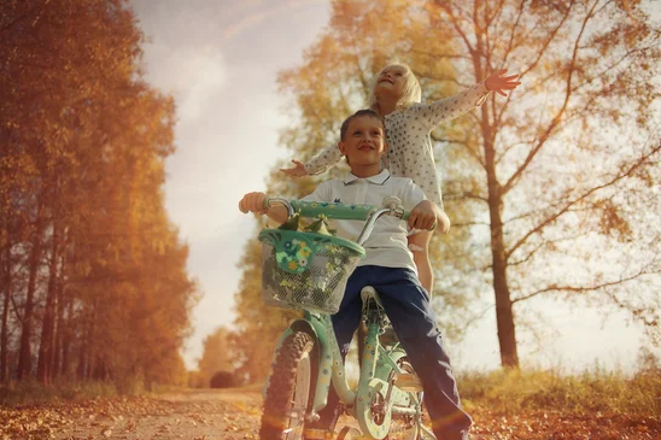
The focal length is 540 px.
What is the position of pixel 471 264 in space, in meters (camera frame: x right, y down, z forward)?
(3.16, 1.01, 12.14)

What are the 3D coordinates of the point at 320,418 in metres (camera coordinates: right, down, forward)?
(-0.06, 1.08, 2.91)

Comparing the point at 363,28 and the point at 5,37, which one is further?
the point at 363,28

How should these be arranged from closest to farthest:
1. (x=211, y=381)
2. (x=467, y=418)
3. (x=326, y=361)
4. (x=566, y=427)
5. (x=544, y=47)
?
(x=326, y=361), (x=467, y=418), (x=566, y=427), (x=544, y=47), (x=211, y=381)

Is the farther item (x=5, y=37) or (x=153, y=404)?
(x=153, y=404)

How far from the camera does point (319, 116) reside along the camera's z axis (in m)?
14.6

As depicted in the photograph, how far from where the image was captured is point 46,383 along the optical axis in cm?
1131

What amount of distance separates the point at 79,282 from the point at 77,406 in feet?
17.3

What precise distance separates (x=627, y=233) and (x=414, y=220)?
8.86 meters

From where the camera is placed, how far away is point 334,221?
10.9 ft

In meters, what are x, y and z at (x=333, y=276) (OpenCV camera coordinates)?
(0.01, 0.25, 2.40)

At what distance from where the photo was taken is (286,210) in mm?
2920

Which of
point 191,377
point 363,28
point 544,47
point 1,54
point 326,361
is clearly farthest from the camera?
point 191,377

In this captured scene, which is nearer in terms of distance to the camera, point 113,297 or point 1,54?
point 1,54

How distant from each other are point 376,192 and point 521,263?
353 inches

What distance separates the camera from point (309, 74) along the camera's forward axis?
14778 millimetres

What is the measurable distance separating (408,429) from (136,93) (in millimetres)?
12744

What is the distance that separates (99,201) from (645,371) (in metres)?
12.1

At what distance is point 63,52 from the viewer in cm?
969

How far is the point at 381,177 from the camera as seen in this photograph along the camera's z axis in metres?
3.45

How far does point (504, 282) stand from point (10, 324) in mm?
12411

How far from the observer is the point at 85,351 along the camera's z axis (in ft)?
53.4

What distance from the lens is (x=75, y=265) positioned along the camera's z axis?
1338 cm
